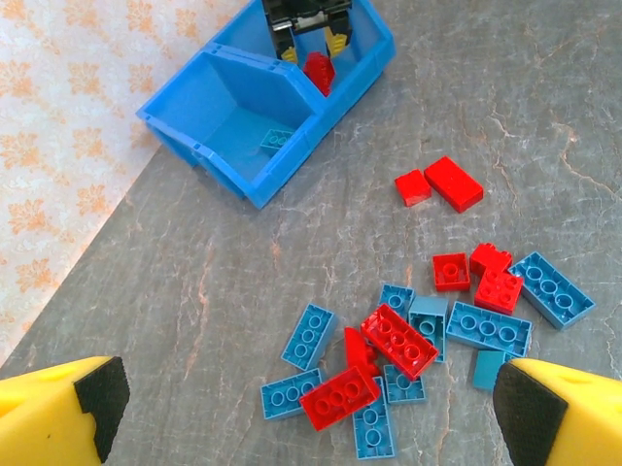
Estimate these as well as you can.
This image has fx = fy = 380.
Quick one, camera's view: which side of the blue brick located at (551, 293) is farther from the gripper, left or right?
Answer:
right
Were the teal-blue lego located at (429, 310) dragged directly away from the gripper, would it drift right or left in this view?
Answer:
right
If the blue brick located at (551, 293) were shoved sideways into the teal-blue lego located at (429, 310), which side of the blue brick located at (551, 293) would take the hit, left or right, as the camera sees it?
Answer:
left
